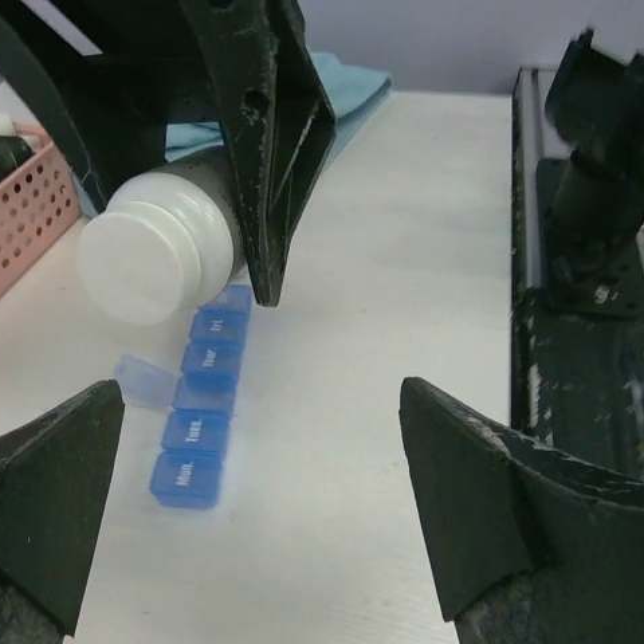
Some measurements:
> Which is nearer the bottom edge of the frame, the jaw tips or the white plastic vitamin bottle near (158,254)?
the jaw tips
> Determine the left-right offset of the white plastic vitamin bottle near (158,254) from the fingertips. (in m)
left by 0.030 m
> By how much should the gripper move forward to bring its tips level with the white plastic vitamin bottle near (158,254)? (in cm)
3.5 cm
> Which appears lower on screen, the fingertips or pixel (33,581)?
pixel (33,581)
